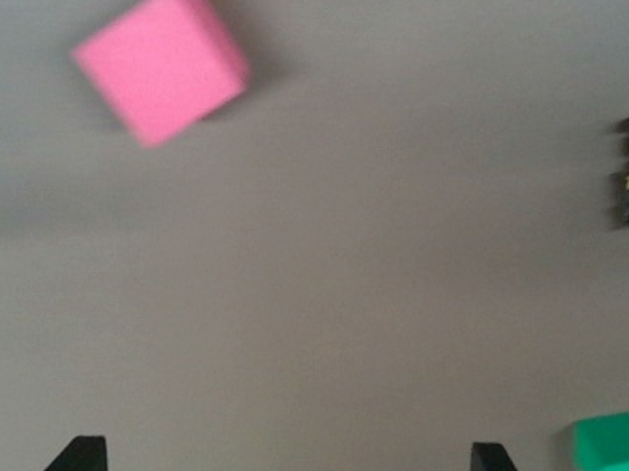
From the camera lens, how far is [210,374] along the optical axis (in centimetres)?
46.9

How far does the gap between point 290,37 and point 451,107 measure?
4.21 inches

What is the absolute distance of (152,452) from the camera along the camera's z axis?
1.655 feet

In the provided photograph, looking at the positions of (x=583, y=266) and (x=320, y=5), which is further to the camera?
(x=583, y=266)

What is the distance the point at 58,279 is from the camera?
1.397 ft

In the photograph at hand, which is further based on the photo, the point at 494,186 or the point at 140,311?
the point at 140,311

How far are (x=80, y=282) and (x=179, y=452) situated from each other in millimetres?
173

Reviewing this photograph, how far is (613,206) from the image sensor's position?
1.367ft

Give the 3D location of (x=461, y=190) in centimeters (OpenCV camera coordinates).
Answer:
(9.7, -3.0, 40.6)

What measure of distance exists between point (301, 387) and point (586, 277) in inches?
8.98

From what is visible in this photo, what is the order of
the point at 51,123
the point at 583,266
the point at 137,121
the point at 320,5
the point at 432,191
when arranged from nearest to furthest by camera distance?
the point at 137,121
the point at 320,5
the point at 51,123
the point at 432,191
the point at 583,266

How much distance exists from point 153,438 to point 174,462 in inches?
1.21

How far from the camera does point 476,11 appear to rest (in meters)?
0.354

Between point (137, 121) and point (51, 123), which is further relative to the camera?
point (51, 123)

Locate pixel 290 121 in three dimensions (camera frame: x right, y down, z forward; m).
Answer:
(-0.014, -0.070, 0.380)

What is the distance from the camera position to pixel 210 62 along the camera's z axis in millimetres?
304

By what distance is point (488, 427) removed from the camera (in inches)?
19.95

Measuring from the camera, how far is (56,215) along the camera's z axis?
0.403m

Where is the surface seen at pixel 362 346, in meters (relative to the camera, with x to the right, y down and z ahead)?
(0.036, 0.083, 0.462)

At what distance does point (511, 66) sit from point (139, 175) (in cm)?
23.9

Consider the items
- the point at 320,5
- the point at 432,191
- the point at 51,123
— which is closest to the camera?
the point at 320,5

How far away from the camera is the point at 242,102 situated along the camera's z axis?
1.226 feet

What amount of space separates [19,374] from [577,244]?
0.418 meters
